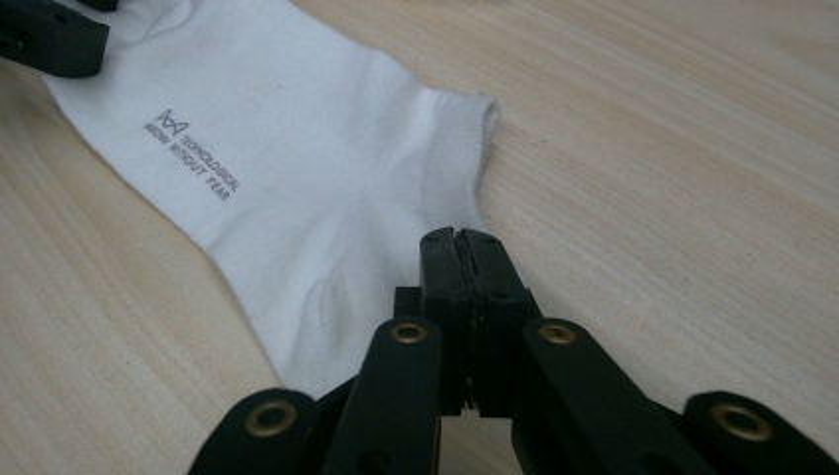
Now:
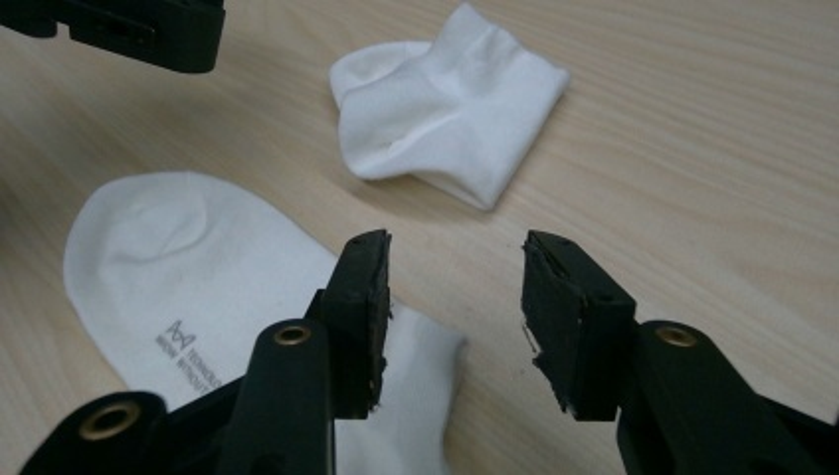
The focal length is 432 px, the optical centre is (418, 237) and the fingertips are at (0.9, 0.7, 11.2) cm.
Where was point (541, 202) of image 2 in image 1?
out of view
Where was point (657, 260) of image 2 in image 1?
[691, 37]
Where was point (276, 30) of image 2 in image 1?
out of view
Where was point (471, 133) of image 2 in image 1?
out of view
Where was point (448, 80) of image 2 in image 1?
out of view
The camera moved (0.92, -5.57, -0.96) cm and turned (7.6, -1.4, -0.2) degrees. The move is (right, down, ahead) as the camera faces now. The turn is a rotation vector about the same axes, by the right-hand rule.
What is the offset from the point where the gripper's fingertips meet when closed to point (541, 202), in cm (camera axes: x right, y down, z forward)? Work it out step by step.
Same point in image 1: out of view, so can't triangulate
Depth ≈ 17.3 cm
Right of the camera = (x - centre x) * depth / focal length = (541 - 418) * 17.3 / 432 = 4.9 cm
Down from the camera = (y - centre y) * depth / focal length = (202 - 237) * 17.3 / 432 = -1.4 cm
Offset = (right, down, depth) - fingertips = (4.9, -1.4, 17.3) - (0.9, 0.7, 11.2) = (4.0, -2.1, 6.1) cm
Between the fingers? no
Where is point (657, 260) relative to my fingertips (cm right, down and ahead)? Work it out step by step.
Same point in image 1: (691, 37)
Lens distortion: small
Without the rotation = (691, 37) rotated by (-7.6, 1.4, 0.2) degrees = (692, 101)
Shift in y = 101 - 260 = -159 px
Pixels from centre = 101 - 237 = -136 px
Depth = (focal length * move down - pixels from centre * move ahead) / shift = (432 * (-5.57) - (-136) * (-0.96)) / (-159) = (-2406.24 - 130.56) / (-159) = -2536.8 / (-159) = 16.0 cm
Right of the camera = (x - centre x) * depth / focal length = (657 - 418) * 16.0 / 432 = 8.9 cm
Down from the camera = (y - centre y) * depth / focal length = (260 - 237) * 16.0 / 432 = 0.9 cm
Offset = (right, down, depth) - fingertips = (8.9, 0.9, 16.0) - (0.9, 0.7, 11.2) = (8.0, 0.2, 4.8) cm
Between the fingers? no
